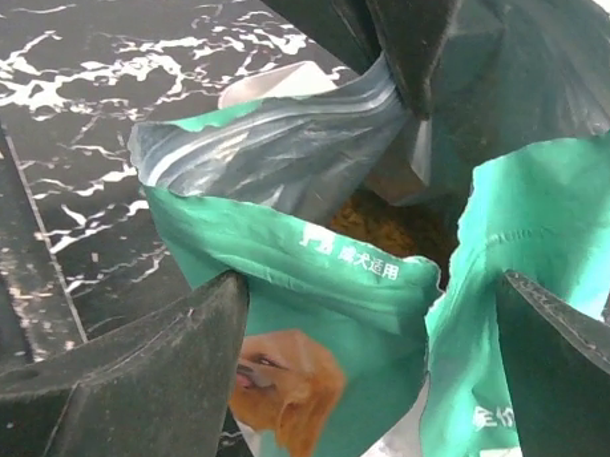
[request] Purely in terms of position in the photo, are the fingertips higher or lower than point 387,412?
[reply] Higher.
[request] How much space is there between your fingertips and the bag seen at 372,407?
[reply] 36 millimetres.
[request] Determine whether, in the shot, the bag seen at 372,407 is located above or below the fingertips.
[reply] Below.
